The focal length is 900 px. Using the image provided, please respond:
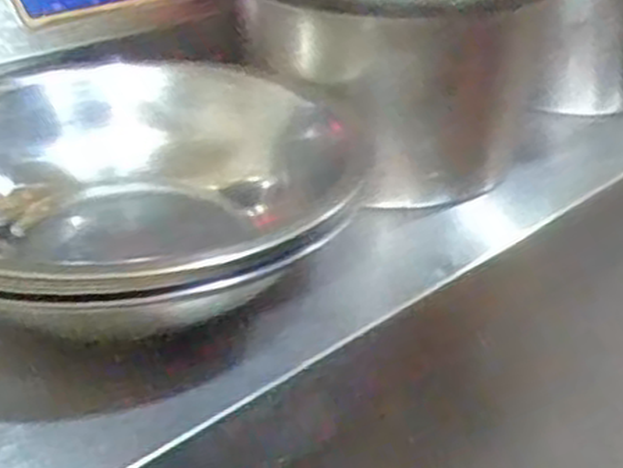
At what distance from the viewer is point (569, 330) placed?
0.762 meters

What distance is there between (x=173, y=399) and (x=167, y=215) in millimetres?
94

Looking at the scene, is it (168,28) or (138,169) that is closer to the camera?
(138,169)

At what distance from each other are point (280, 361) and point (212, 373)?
0.023 metres

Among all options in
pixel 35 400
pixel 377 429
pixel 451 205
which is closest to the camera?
pixel 35 400

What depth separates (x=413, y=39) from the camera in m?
0.346

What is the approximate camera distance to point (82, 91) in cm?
38.2

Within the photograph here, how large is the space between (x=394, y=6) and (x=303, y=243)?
0.117 meters

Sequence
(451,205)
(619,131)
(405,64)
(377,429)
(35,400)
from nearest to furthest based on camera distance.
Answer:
(35,400), (405,64), (451,205), (619,131), (377,429)

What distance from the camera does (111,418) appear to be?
0.281 meters

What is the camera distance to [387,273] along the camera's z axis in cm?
35.0

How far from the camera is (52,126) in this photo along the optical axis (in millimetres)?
369

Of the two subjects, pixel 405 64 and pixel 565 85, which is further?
pixel 565 85

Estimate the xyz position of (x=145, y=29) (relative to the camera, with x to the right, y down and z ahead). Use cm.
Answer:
(-7.6, -9.3, 41.5)

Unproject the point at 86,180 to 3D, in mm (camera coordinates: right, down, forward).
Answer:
(-89, -21, 364)

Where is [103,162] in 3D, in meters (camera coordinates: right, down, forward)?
(-0.084, -0.029, 0.370)

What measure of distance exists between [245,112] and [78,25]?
0.289 feet

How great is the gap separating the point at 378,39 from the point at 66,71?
133mm

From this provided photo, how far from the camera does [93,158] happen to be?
0.369 meters

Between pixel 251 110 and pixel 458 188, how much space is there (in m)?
0.098

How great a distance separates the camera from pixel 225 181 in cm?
36.1

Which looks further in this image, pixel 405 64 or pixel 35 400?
pixel 405 64

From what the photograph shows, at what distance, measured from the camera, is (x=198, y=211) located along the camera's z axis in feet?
1.175
